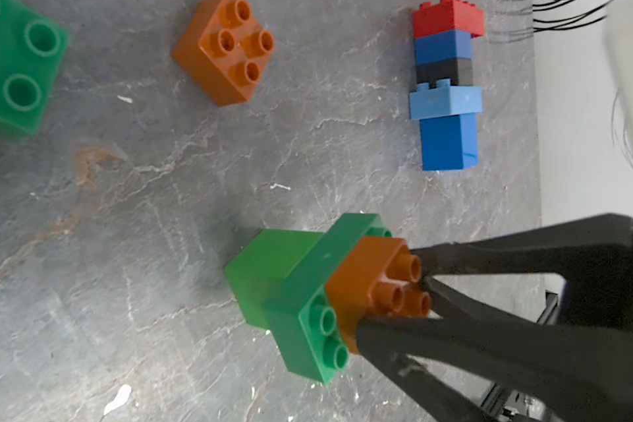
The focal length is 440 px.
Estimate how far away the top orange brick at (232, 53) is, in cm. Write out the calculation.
True span ≈ 3.7 cm
Opposite edges: (194, 13), (259, 81)
Span in pixels = √((259 − 194)² + (81 − 13)²) = 94 px
Depth = focal length × true span / span in pixels = 440 × 3.7 / 94 = 17.3 cm
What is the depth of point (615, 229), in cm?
13.8
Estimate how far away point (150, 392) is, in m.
0.174
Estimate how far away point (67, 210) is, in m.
0.151
